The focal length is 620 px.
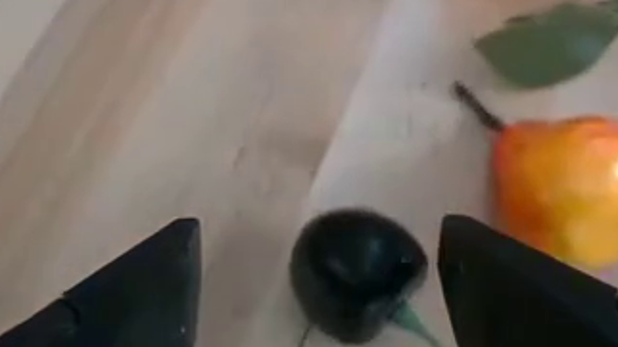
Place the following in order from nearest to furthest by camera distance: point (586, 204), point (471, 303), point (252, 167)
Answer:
1. point (471, 303)
2. point (586, 204)
3. point (252, 167)

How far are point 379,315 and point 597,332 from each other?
0.053m

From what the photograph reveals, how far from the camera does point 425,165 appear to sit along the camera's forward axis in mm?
146

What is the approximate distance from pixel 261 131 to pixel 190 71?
23mm

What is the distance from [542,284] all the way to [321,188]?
0.222 feet

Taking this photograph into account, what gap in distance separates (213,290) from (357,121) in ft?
0.169

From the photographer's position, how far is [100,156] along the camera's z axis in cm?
13.8

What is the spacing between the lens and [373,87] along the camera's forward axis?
0.153m

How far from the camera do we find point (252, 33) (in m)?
0.155

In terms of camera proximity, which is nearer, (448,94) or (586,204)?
(586,204)

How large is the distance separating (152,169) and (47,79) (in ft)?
0.114

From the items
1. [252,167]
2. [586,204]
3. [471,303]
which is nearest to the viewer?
[471,303]

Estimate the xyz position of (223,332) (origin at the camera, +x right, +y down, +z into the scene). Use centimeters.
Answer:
(-1.7, 3.2, 12.7)

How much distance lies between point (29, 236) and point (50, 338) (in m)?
0.072

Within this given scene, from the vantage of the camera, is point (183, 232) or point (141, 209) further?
point (141, 209)

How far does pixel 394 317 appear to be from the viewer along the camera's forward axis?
0.120 meters

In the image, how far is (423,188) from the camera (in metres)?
0.144

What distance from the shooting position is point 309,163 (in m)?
0.143

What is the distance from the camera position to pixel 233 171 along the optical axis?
140 millimetres

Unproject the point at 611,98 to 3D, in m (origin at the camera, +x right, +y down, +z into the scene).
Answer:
(0.075, -0.019, 0.159)

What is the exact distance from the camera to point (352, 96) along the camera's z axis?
151 millimetres

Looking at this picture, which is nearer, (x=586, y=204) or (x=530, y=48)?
(x=586, y=204)

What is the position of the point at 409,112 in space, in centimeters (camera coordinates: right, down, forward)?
(2.4, -1.5, 15.1)
